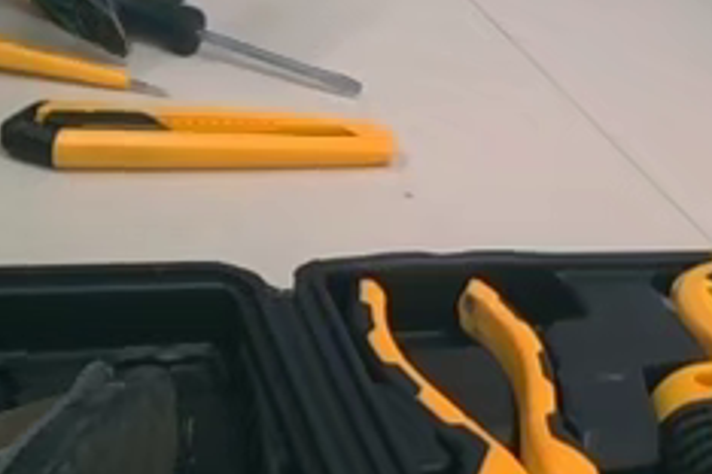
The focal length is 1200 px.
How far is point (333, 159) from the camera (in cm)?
45.1
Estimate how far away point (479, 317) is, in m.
0.346
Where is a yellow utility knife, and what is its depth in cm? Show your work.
Pixel: (59, 135)
Opposite edges: (1, 135), (390, 135)
Apparent size = 390 - 1 = 389 px
Real size ≈ 14.2 cm
Depth = focal length · real size / apparent size = 1200 · 14.2 / 389 = 43.8 cm
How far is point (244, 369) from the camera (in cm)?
30.5
